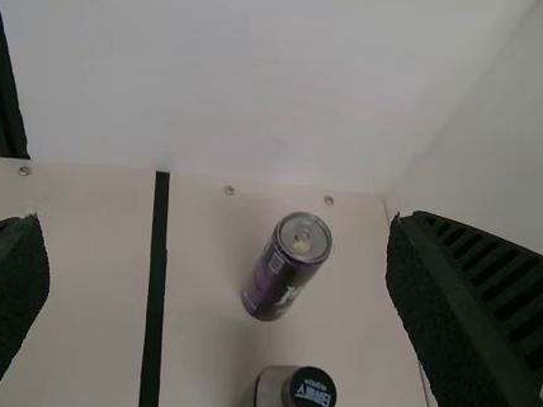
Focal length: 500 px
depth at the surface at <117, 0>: 43.8 cm.
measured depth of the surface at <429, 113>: 59.6 cm.
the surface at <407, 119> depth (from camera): 60.4 cm.
